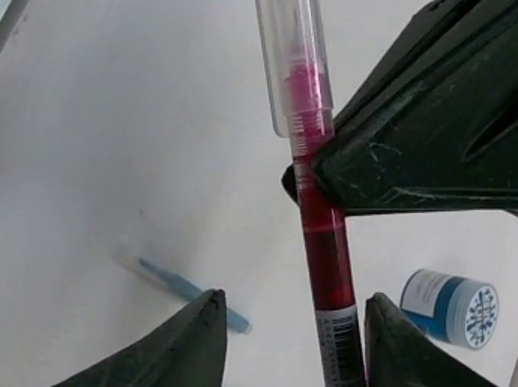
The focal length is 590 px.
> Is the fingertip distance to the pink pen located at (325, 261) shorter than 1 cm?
No
